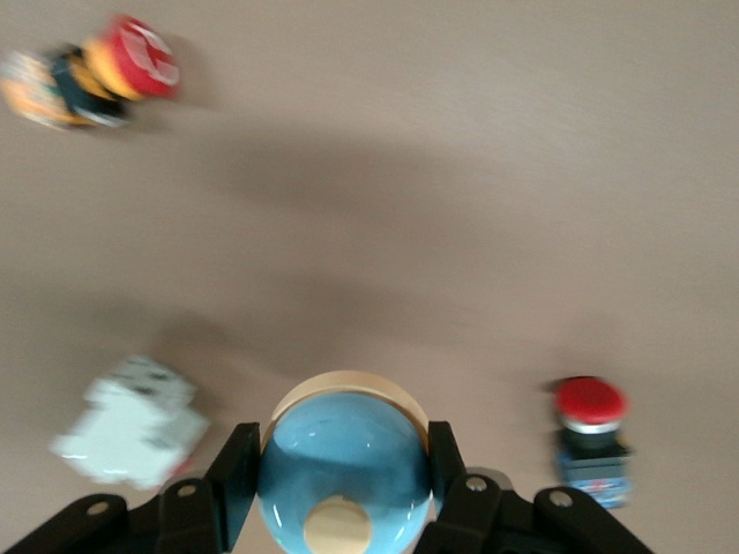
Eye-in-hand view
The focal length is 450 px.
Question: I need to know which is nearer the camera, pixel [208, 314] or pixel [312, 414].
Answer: Pixel [312, 414].

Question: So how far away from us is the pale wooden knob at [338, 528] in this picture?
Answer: ~130 mm.

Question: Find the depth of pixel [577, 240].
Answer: ~252 mm.

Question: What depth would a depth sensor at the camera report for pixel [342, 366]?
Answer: ~291 mm.

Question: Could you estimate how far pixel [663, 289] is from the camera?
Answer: ~255 mm.

